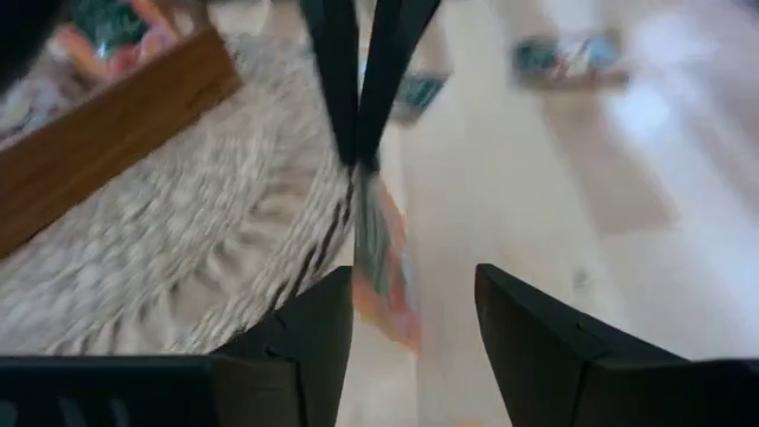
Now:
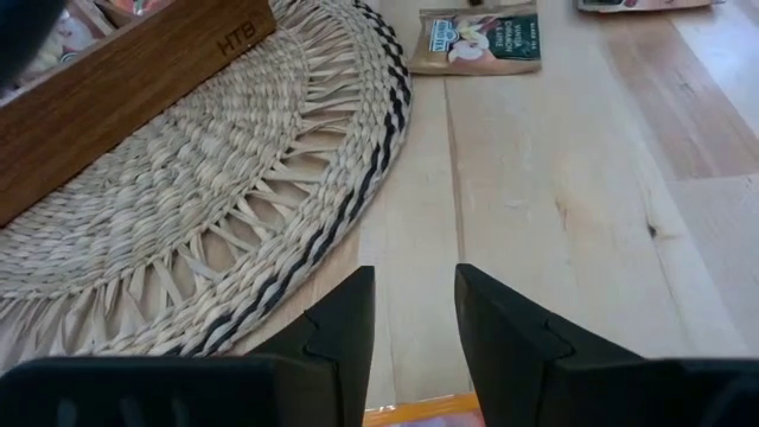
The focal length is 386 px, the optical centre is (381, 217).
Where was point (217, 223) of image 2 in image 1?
[186, 277]
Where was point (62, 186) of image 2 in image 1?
[29, 239]
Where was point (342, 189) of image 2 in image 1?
[305, 243]
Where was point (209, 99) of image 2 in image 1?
[179, 153]
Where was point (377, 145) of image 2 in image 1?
[339, 200]
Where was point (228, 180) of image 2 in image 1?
[198, 234]
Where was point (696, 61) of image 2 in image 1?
[616, 127]
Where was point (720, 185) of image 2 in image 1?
[634, 240]
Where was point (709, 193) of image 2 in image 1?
[625, 247]
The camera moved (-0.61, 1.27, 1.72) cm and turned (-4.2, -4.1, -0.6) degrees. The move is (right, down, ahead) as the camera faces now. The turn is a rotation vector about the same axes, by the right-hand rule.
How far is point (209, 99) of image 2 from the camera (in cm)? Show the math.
Same point in image 1: (179, 153)
Lens distortion: small
Without the rotation = (179, 153) rotated by (4.2, 4.1, 0.6) degrees = (211, 124)
Disparity in y = 124 - 99 = 25 px
Pixels from centre = 124 - 217 = -93 px
Depth = (focal length · move down - pixels from centre · move ahead) / disparity = (386 · 1.27 - (-93) · 1.72) / 25 = (490.22 - (-159.96)) / 25 = 650.18 / 25 = 26.0 cm
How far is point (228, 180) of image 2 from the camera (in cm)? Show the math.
Same point in image 1: (198, 234)
Lens distortion: small
Without the rotation = (198, 234) rotated by (4.2, 4.1, 0.6) degrees = (231, 204)
Disparity in y = 204 - 180 = 24 px
Pixels from centre = 204 - 217 = -13 px
Depth = (focal length · move down - pixels from centre · move ahead) / disparity = (386 · 1.27 - (-13) · 1.72) / 24 = (490.22 - (-22.36)) / 24 = 512.58 / 24 = 21.4 cm
